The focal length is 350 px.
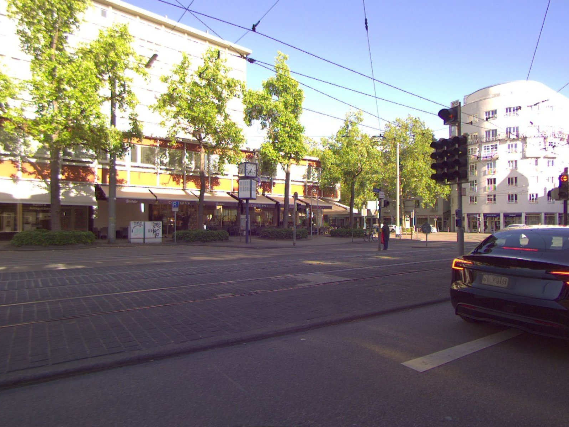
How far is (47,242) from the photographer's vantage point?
61.0ft

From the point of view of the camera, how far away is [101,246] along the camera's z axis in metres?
18.9

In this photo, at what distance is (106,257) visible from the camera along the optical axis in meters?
13.8

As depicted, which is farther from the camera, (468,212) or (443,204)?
(443,204)

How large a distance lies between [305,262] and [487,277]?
7.66 meters

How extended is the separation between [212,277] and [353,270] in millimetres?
3819

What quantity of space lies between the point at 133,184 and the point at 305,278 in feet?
73.2

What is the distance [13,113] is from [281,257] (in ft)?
55.9

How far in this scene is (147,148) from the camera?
1152 inches

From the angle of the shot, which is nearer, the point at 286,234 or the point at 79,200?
the point at 79,200

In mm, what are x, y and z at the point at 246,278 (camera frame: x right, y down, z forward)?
(-911, 1484, 8355)

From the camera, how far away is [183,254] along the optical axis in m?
15.5

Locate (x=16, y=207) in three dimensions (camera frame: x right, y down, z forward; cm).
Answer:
(-1874, -39, 2373)

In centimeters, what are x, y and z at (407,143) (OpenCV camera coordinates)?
(2306, -1260, 6732)

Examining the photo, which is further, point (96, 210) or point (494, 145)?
point (494, 145)

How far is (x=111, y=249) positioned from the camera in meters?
17.6

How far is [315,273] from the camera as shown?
30.0 feet

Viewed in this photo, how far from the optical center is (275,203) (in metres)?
37.4

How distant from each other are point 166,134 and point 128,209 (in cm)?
667

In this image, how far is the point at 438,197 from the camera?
255 feet

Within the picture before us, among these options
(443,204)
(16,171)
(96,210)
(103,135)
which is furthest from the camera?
(443,204)

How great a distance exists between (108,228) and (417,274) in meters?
19.4

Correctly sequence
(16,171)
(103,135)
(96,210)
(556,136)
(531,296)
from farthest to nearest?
(556,136), (96,210), (16,171), (103,135), (531,296)
